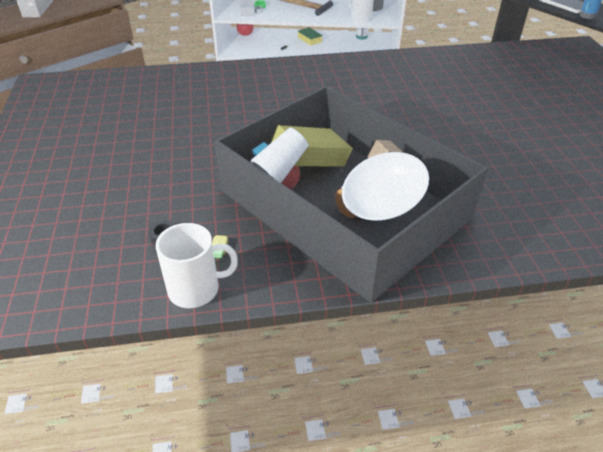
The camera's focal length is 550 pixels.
nearer item, the mug seen at (193, 273) vs the bowl seen at (385, 186):
The mug.
estimated depth of the cup seen at (281, 154):
0.956m.
more remote of the surface at (261, 127) and the surface at (341, 269):
The surface at (261, 127).
depth reading for the box seen at (319, 147):
1.045m.
the surface at (589, 298) distance from lens:
1.955m.
distance from camera to the surface at (388, 243):
0.827m.
the surface at (258, 142) distance from lens:
1.106m.
